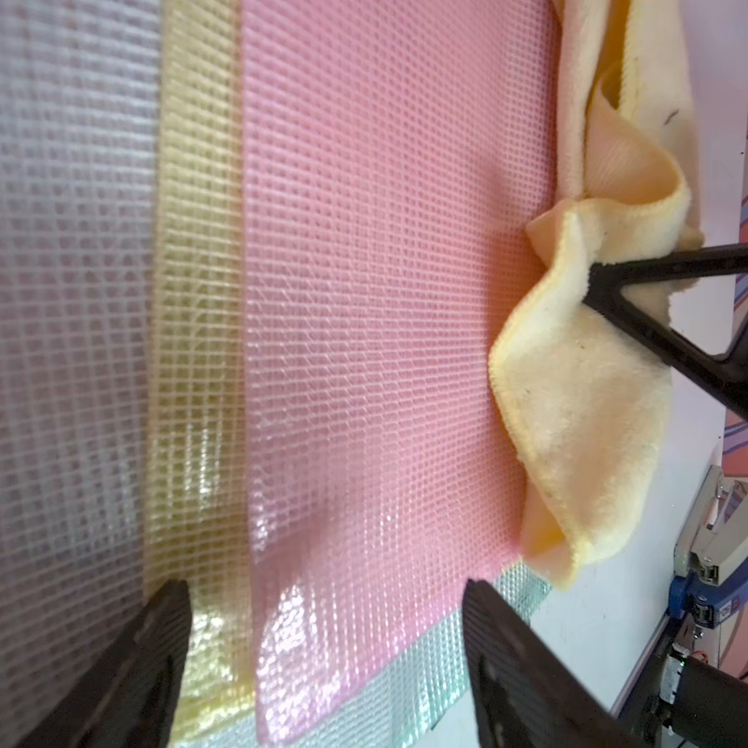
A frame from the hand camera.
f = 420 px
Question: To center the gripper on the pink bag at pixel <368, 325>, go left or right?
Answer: Right.

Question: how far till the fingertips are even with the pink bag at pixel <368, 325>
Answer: 47 mm.

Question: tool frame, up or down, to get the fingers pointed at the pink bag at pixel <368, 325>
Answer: Up.

